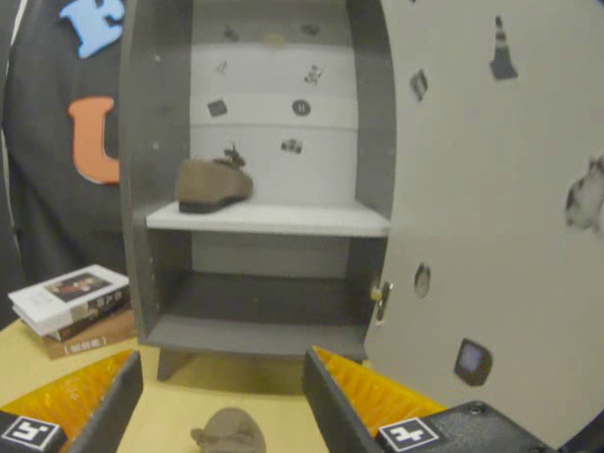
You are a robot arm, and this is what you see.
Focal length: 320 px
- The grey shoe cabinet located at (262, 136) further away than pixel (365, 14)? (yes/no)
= Yes
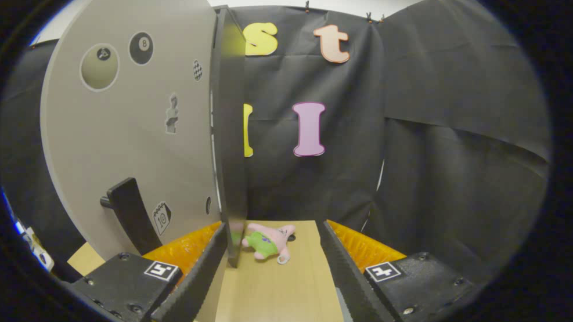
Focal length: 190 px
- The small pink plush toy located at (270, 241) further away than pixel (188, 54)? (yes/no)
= Yes
